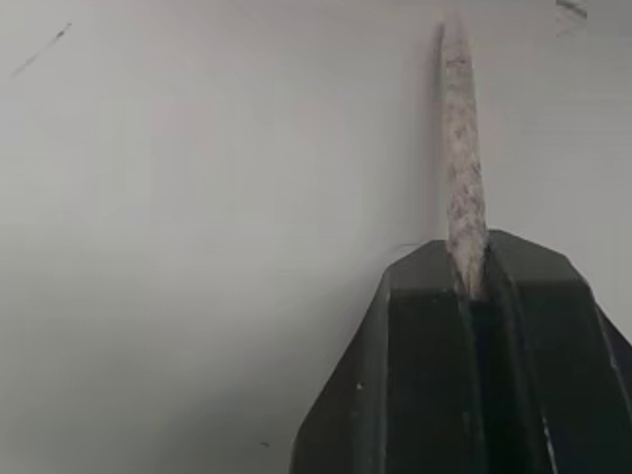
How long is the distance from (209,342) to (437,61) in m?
0.056

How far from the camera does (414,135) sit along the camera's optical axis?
0.367 feet

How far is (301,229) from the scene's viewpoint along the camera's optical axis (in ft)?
0.346

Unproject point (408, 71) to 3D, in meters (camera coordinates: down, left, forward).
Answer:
(-0.026, -0.014, 0.118)

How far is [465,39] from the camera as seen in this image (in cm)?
11.6

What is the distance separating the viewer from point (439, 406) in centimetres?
6.3

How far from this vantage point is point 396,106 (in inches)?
4.50

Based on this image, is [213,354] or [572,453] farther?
[213,354]

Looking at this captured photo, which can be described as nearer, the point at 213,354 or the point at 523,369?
the point at 523,369

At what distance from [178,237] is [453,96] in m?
0.041

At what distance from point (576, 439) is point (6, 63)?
9.7 centimetres

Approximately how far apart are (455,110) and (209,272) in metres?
0.039

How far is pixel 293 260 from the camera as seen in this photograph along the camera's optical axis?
0.103 meters

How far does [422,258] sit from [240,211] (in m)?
0.032

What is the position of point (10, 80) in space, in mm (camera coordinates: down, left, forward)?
(-23, 44, 116)

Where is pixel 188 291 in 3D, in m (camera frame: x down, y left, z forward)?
(0.007, 0.016, 0.101)

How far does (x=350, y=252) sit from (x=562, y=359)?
0.043 metres

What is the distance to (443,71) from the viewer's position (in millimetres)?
107

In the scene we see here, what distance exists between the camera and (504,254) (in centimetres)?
8.1

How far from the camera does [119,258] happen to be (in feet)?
0.338
